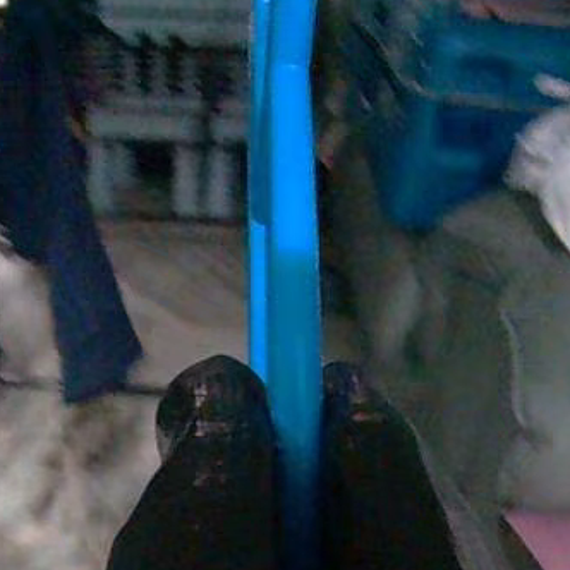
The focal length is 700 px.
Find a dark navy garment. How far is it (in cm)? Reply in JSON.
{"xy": [38, 181], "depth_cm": 63.0}
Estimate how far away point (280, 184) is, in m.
0.095
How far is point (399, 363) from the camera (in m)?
0.922
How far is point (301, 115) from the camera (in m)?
0.100
